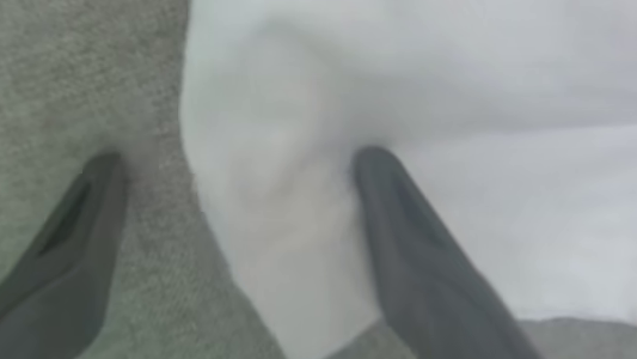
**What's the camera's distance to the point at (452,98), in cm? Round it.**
That's 10 centimetres.

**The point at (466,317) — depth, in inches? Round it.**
I'd say 3 inches.

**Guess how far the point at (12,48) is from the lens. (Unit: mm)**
That's 87 millimetres.

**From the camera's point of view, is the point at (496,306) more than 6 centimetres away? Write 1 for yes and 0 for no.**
1

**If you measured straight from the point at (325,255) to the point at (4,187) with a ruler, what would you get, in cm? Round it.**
About 5 centimetres, straight-line.

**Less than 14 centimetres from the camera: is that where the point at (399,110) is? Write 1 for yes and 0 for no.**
1

